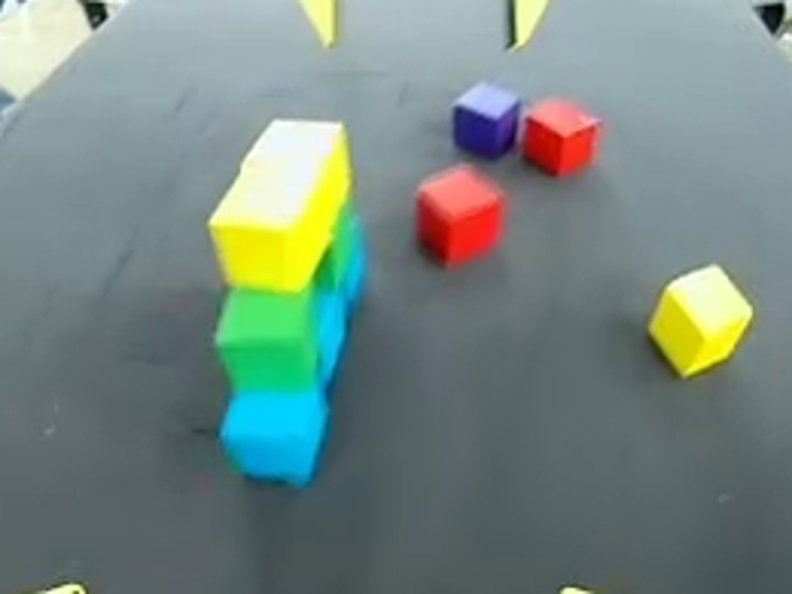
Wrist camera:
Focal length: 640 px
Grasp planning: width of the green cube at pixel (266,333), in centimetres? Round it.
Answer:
3 centimetres
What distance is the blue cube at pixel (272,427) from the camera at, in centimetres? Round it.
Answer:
23 centimetres
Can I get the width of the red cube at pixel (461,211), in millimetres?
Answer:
45 millimetres
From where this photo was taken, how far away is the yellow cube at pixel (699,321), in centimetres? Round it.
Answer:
23 centimetres
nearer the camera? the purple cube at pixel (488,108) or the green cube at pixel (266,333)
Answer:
the green cube
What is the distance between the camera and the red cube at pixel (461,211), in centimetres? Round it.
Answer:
29 centimetres
